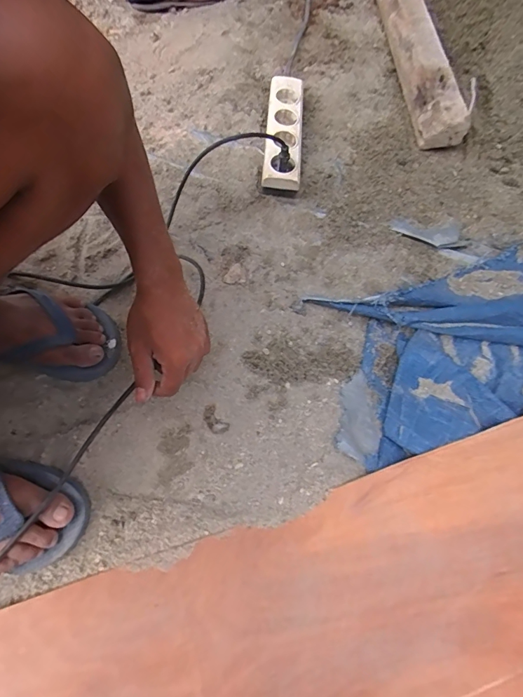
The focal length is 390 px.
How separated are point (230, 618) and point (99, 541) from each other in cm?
16.3

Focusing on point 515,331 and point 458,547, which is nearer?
point 458,547

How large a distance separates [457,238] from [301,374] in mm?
320

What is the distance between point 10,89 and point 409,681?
1.900ft

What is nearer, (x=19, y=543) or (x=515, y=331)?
(x=19, y=543)

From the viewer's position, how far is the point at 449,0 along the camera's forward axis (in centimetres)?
71.6

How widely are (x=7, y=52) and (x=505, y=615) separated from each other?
2.003ft

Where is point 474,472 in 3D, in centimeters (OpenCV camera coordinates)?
(24.6, 14.0, 48.1)

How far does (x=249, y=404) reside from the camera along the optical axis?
0.510m

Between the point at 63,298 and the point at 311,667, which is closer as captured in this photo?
the point at 311,667

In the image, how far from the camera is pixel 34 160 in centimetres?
23.2

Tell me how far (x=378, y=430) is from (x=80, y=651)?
1.291 feet

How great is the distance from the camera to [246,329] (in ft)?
1.820

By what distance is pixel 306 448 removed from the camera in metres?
0.488

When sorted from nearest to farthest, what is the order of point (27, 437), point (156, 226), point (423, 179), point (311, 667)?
point (156, 226) → point (311, 667) → point (27, 437) → point (423, 179)

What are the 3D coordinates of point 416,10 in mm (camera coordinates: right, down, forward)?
(285, -623, 675)

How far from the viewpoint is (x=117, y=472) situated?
48.1cm

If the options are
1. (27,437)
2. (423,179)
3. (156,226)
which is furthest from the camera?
(423,179)

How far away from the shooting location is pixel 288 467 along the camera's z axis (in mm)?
478

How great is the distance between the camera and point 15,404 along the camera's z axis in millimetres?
498

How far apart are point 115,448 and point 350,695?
0.343m

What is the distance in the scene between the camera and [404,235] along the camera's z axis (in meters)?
0.594

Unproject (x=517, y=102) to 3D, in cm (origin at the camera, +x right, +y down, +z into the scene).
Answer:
(41.7, -40.3, 61.7)
